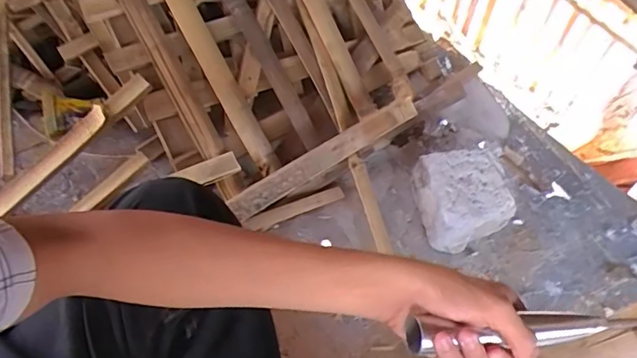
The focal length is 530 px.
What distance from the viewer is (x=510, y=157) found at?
88.0cm

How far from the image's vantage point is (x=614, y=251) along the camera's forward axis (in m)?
0.784

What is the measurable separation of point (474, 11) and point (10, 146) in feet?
5.302

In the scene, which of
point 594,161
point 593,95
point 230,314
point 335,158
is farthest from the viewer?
point 593,95

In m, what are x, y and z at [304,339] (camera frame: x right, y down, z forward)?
(-0.018, 0.202, 0.666)

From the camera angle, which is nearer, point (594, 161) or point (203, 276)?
point (203, 276)

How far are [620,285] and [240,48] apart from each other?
2.124 ft

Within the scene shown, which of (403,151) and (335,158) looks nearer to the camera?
(335,158)

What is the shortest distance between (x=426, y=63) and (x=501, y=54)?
1.049 m

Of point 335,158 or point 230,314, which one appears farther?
point 335,158

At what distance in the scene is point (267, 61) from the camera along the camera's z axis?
81.3 cm

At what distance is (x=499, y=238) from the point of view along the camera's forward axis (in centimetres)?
78.1

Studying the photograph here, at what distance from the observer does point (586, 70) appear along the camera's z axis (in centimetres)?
161.1

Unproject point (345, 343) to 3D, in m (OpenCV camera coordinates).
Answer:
(0.035, 0.208, 0.672)

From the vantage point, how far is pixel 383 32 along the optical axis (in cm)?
89.6

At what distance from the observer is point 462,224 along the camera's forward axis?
2.334 feet

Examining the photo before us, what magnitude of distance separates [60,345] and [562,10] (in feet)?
5.226

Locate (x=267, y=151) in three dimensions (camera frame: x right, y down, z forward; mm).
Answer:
(-75, -40, 768)

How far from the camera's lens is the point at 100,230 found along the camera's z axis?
42.0 cm

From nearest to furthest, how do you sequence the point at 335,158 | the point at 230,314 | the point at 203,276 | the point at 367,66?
the point at 203,276 → the point at 230,314 → the point at 335,158 → the point at 367,66

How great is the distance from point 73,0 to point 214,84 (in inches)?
8.88

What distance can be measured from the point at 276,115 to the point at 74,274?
43.5cm

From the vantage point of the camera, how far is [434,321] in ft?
1.411
